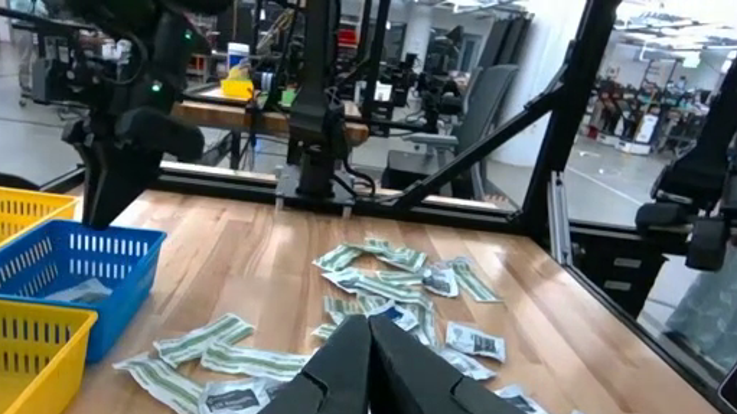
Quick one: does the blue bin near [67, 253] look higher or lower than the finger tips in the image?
higher
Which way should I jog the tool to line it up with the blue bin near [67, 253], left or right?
left
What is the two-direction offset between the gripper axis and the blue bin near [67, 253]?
262 millimeters left and 88 millimeters down
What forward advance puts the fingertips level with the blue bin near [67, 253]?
331 millimeters
